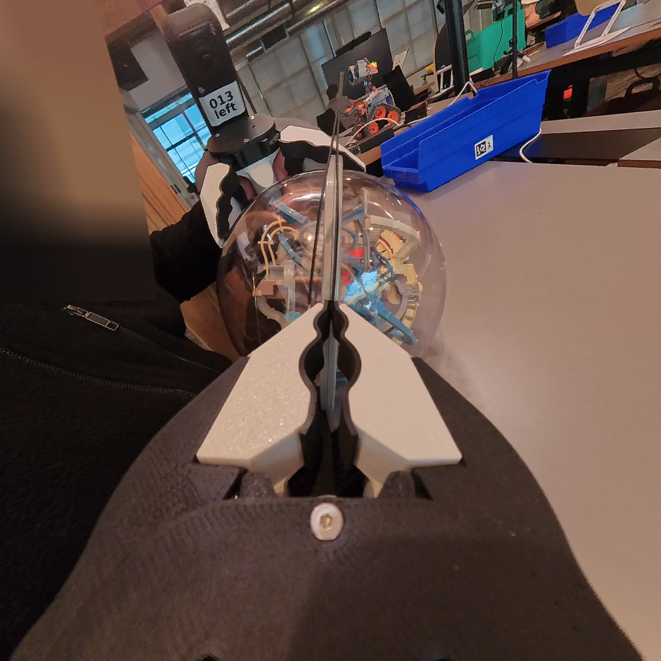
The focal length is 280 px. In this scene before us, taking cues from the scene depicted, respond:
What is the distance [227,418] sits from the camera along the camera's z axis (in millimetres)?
73

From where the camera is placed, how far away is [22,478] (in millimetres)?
147

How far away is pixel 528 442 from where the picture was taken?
7.61 inches

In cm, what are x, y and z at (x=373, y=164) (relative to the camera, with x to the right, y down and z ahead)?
(13.1, -50.2, 84.0)

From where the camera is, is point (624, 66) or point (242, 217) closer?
point (242, 217)

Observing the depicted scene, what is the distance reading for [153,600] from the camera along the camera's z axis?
0.041m

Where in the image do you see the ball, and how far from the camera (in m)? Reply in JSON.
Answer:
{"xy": [393, 250], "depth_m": 0.172}

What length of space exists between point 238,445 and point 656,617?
0.204 metres

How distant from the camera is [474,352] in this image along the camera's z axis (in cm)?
26.6

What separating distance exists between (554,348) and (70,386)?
375 mm

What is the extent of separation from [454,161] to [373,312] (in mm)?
599

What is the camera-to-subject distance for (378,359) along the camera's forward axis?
94mm

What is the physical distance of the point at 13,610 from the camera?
122 millimetres

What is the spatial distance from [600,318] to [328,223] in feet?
0.840

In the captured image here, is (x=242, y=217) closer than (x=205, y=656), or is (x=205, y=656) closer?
(x=205, y=656)

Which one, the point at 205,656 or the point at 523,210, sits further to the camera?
the point at 523,210

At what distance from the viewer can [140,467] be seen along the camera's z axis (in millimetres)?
62

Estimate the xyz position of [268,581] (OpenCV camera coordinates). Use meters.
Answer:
(-0.009, 0.038, 0.042)
